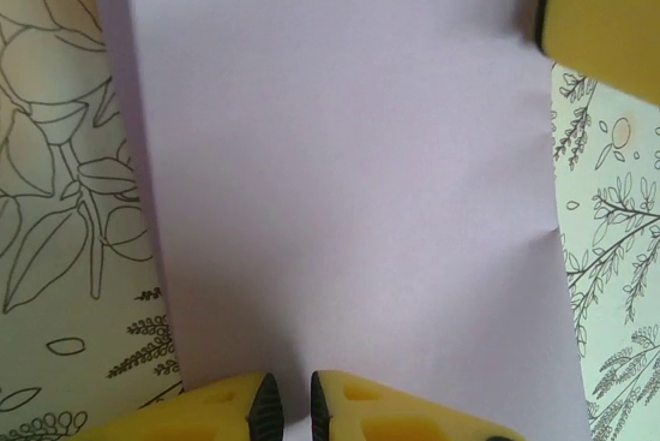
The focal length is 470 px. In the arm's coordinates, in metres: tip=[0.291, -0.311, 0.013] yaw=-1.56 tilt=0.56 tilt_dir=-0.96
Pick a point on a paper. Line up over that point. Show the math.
Paper: at (343, 85)
Going straight down, the gripper lands at: (288, 390)
Error right in the image: about 0.011 m
Error up in the image: about 0.060 m
Image right, in the arm's axes = (cos(yaw), sin(yaw)) = (cos(-1.56), sin(-1.56)) = (0.011, -1.000)
Image up, in the arm's axes = (-sin(yaw), cos(yaw)) = (1.000, 0.011)
Move = error right * image right + error up * image up = 0.011 * (0.011, -1.000) + 0.060 * (1.000, 0.011) = (0.060, -0.010) m
Target = tip + move = (0.291, -0.311) + (0.060, -0.010) = (0.351, -0.321) m
Distance to move = sqrt(0.060^2 + (-0.010)^2) = 0.061 m
Already lined up (within 0.02 m)? 0.061 >= 0.02, so no
